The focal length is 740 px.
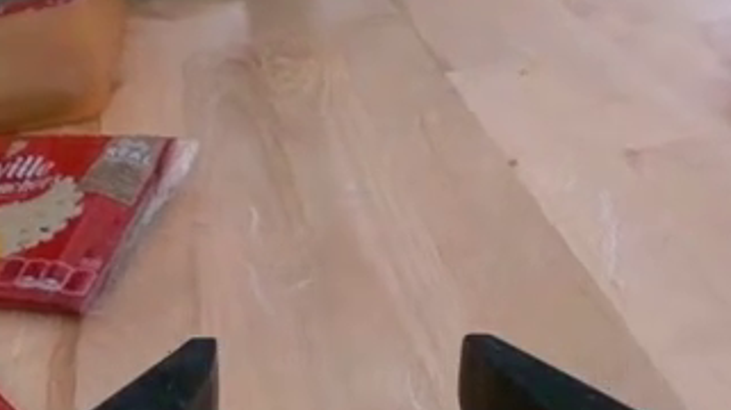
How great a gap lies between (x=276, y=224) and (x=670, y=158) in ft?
0.548

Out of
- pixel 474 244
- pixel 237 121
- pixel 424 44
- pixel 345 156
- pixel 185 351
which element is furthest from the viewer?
pixel 424 44

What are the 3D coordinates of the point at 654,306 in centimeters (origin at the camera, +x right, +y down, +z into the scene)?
(9.5, 3.4, 26.0)

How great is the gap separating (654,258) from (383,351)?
4.15 inches

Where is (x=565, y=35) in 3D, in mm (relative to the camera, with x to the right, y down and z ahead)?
(108, -93, 429)

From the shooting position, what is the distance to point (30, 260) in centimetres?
27.9

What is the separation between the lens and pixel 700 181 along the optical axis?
12.38 inches

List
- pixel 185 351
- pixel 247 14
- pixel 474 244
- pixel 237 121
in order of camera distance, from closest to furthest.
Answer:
pixel 185 351
pixel 474 244
pixel 237 121
pixel 247 14

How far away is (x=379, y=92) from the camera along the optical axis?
1.285 ft

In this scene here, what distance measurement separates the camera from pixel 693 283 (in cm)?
26.8

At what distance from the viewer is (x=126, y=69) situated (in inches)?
17.11

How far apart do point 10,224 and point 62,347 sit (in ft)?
0.238

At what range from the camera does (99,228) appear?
0.291m

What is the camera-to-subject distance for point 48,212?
30.0 centimetres

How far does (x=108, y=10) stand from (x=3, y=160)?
130 millimetres

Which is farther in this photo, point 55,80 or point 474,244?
point 55,80

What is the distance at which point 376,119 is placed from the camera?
0.369 metres

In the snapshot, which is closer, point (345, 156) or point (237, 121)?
point (345, 156)

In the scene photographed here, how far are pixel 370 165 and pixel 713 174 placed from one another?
0.139 metres

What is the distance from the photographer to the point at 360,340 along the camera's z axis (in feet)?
0.826

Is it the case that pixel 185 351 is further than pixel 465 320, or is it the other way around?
pixel 465 320

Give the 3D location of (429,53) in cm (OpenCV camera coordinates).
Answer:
(3.3, -8.3, 42.2)

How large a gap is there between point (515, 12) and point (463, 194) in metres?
0.184
